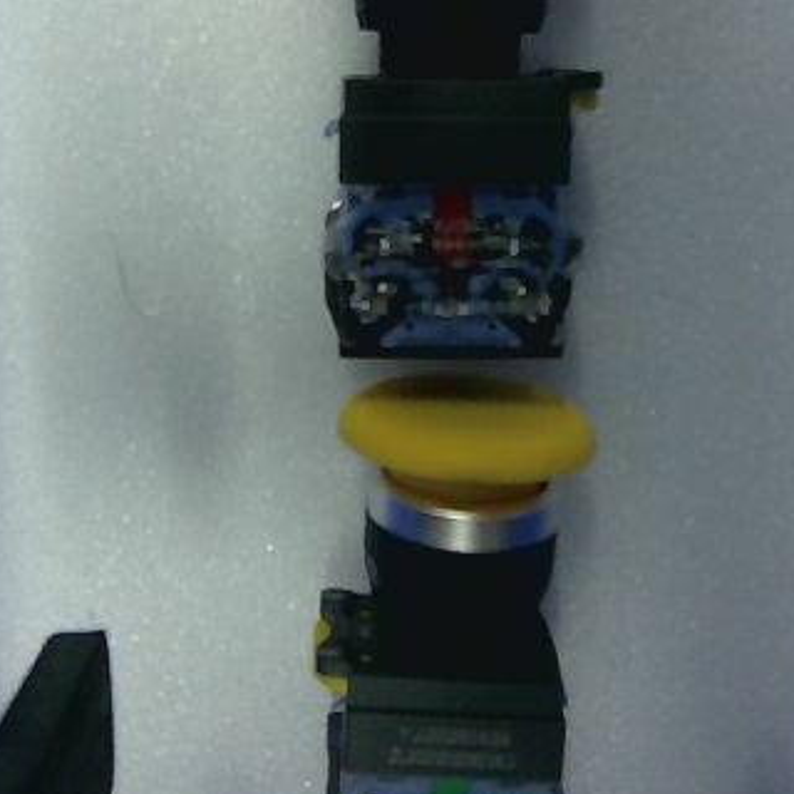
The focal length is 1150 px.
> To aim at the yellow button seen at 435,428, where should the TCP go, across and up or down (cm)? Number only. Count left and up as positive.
[0.5, 2.8]
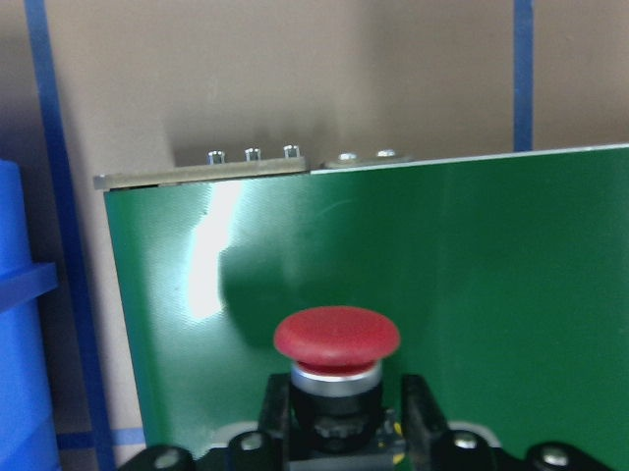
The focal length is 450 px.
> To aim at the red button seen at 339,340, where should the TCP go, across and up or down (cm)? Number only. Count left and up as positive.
[0.5, 2.7]
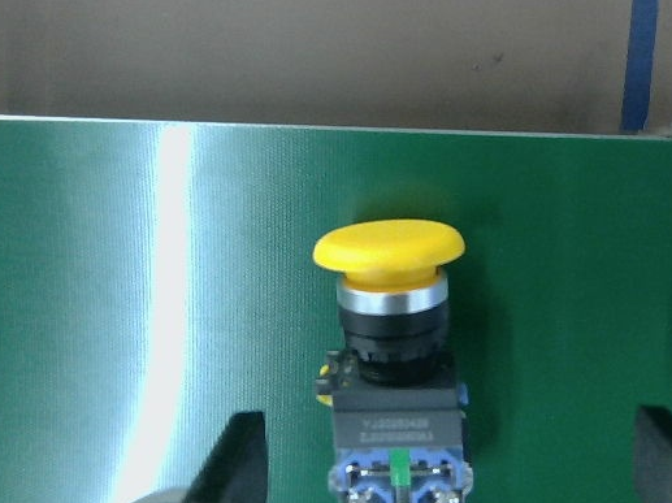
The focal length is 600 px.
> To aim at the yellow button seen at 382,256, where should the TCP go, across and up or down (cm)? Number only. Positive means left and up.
[1.7, 4.6]
